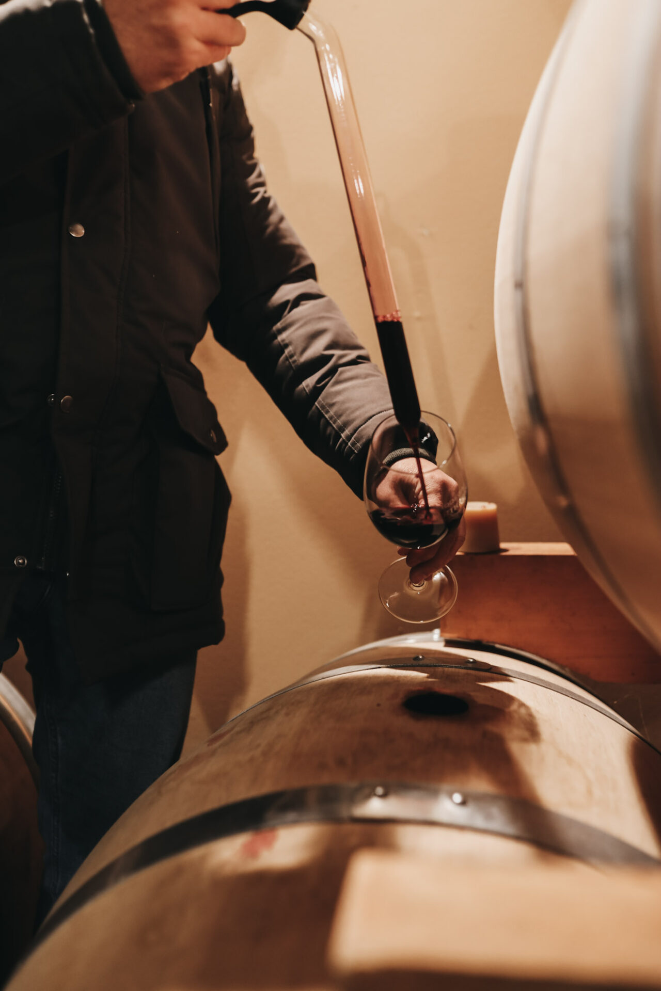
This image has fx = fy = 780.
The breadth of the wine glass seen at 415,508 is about 87 millimeters.
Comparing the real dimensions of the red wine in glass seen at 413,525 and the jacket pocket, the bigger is the jacket pocket.
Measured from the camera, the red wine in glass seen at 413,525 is 700 millimeters away.
